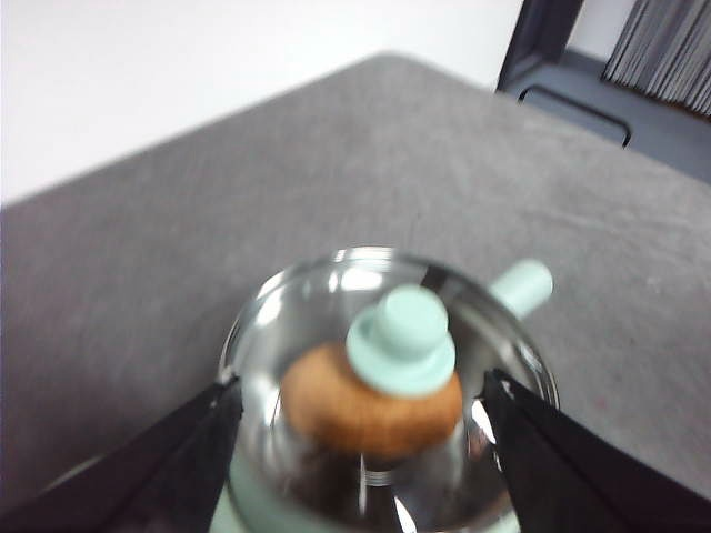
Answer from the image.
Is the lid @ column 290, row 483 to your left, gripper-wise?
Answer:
yes
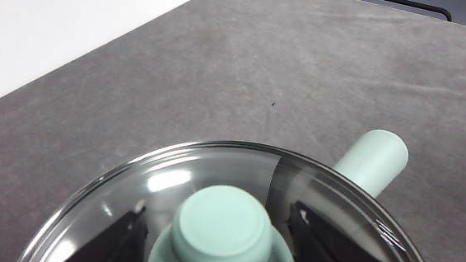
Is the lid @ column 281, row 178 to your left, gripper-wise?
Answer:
no
